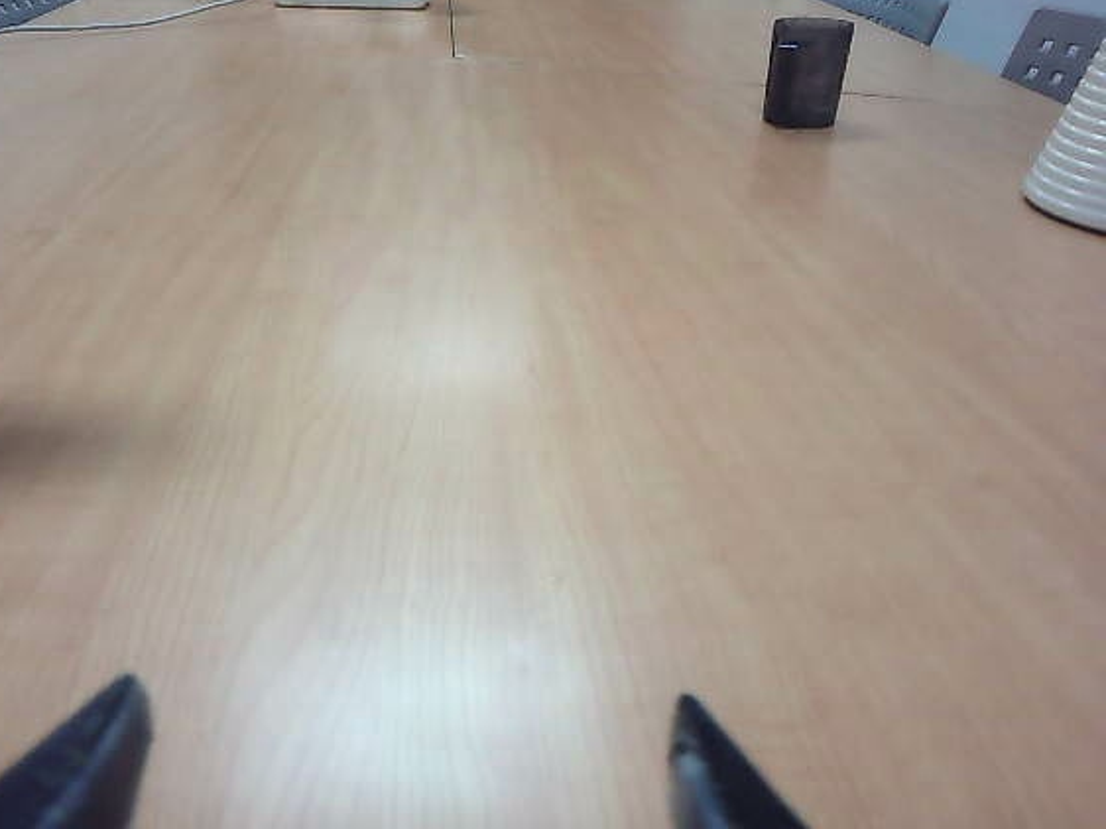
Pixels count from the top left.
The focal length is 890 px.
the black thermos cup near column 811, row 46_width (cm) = 7
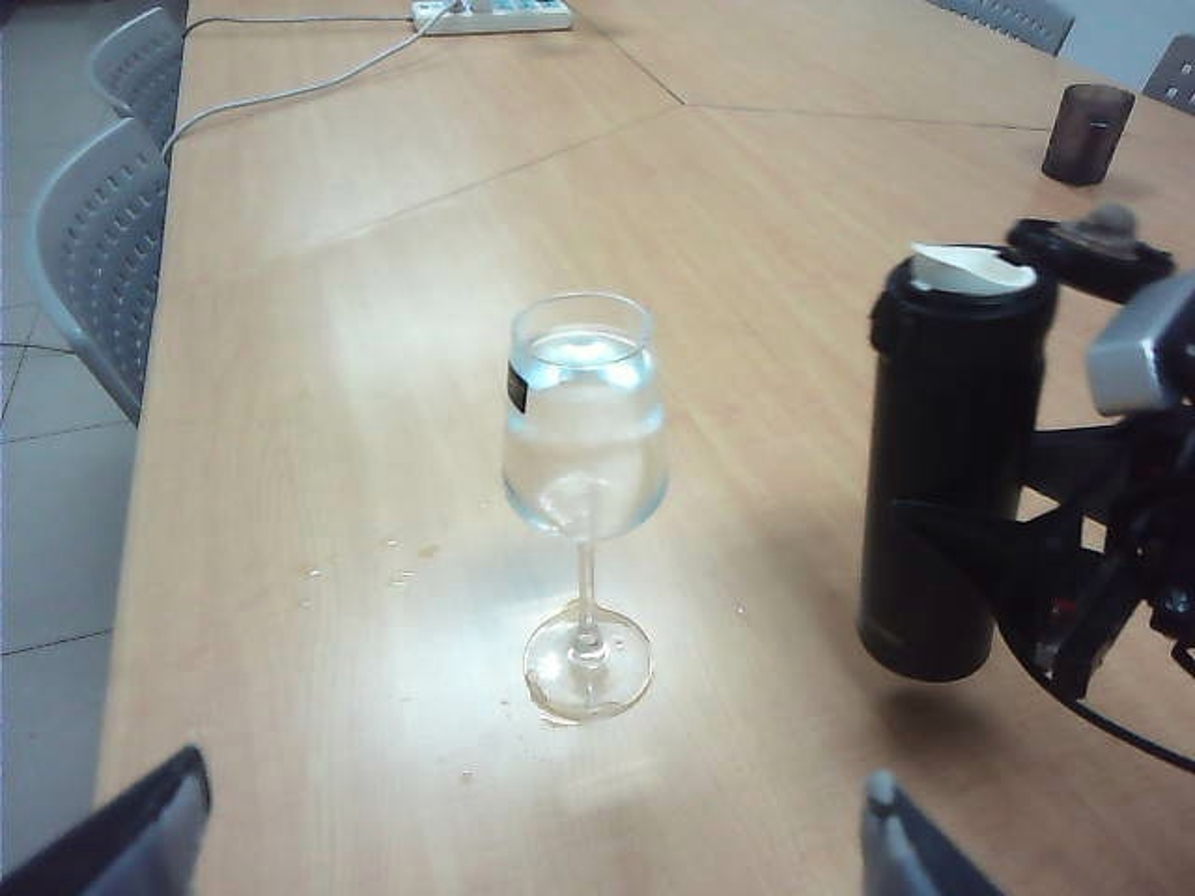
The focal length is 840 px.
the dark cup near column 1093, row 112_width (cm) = 7
